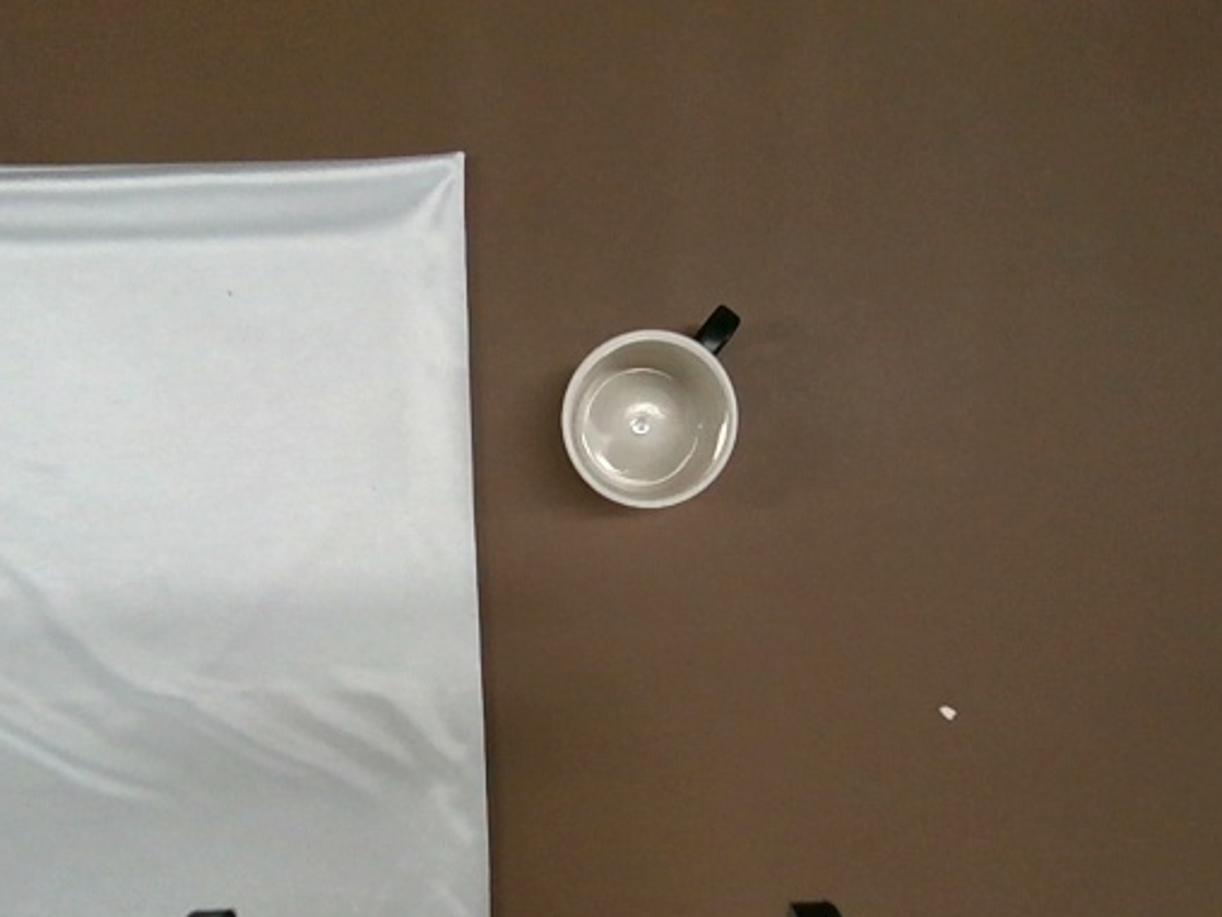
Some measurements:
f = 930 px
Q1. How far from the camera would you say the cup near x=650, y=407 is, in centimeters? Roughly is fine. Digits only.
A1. 59

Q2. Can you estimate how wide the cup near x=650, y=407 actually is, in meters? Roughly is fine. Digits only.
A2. 0.10

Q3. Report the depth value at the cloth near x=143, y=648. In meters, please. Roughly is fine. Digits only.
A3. 0.61

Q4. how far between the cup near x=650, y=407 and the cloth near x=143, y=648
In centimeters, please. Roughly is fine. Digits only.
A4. 37

